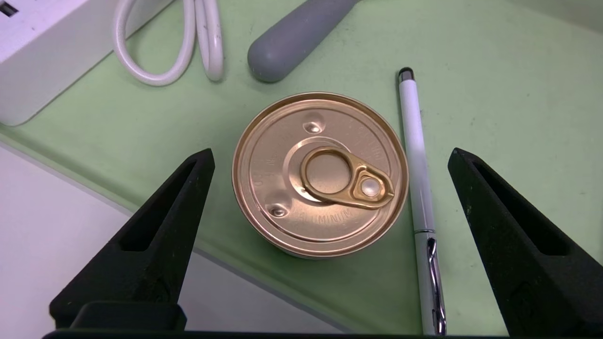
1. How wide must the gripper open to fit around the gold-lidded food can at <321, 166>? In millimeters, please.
Roughly 67mm.
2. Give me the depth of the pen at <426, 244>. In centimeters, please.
Roughly 13.7cm.
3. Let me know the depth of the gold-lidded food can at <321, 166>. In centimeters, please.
Roughly 11.8cm.
